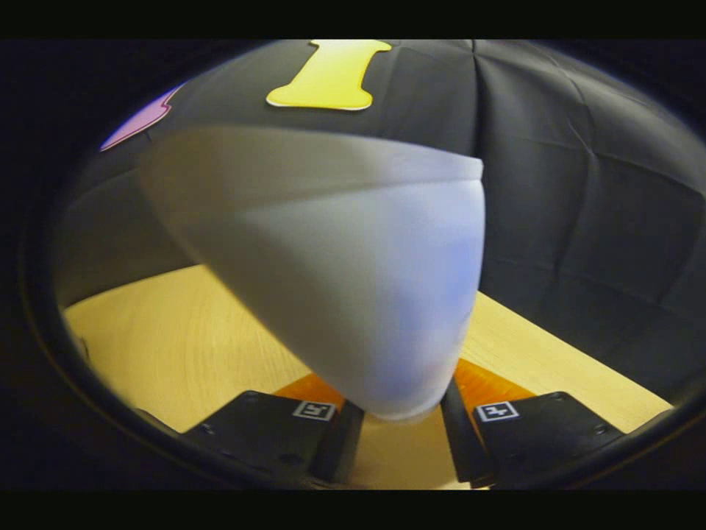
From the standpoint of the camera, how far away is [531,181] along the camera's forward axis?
38.4cm

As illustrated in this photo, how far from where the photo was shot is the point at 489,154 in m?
0.42

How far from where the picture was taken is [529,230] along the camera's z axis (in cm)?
43.9

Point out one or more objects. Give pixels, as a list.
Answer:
- white tube (355,273)

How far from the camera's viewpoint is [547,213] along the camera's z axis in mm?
387

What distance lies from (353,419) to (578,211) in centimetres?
66.5

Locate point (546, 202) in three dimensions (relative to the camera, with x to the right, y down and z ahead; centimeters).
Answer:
(47.7, -20.6, 37.8)

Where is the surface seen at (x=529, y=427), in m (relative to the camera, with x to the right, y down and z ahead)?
(0.055, 0.062, 0.033)

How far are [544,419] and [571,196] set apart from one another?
2.039ft

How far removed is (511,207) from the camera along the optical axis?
453 millimetres

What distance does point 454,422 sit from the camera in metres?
0.06

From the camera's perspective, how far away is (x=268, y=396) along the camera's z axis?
0.244 ft

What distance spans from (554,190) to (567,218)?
0.09 m

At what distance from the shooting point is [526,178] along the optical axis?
0.39 metres
